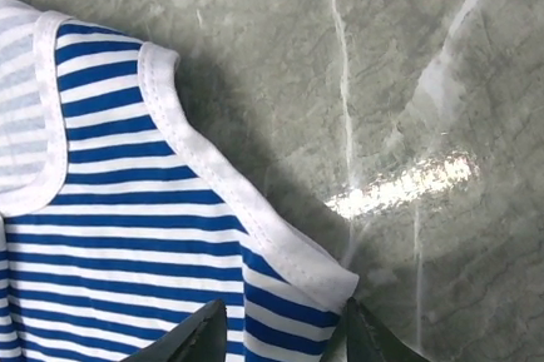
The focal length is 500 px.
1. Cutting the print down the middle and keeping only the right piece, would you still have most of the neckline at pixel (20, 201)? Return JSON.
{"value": "no"}
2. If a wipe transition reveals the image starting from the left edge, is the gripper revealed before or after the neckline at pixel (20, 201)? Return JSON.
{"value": "after"}
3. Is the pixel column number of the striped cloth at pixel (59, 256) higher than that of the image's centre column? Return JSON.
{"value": "no"}
